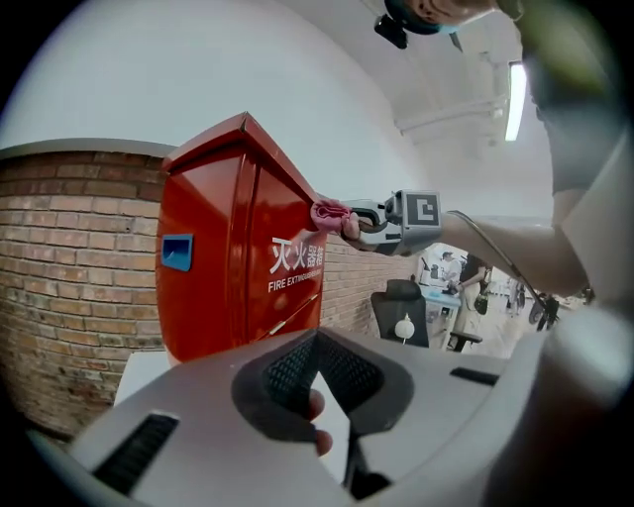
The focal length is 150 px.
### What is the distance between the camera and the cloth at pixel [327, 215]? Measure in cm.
26.0 cm.

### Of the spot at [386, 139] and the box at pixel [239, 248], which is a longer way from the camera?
The spot at [386, 139].

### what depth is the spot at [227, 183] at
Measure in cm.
11.2 cm.

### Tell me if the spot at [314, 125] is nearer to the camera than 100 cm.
Yes.

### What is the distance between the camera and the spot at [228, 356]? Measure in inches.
2.6 in.

